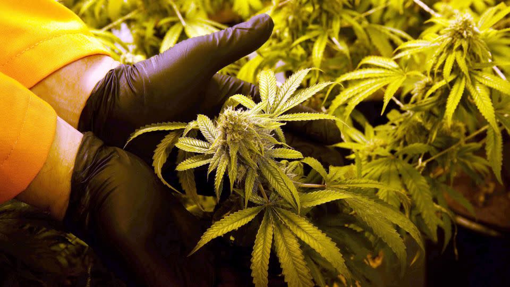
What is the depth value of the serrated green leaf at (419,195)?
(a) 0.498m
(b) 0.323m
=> b
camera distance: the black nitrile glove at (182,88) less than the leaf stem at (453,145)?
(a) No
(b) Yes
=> b
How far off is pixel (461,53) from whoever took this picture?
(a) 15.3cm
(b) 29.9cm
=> b
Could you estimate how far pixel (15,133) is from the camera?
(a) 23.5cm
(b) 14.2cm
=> a
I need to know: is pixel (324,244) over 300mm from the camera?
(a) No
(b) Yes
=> a
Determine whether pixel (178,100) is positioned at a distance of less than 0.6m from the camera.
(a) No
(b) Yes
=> b
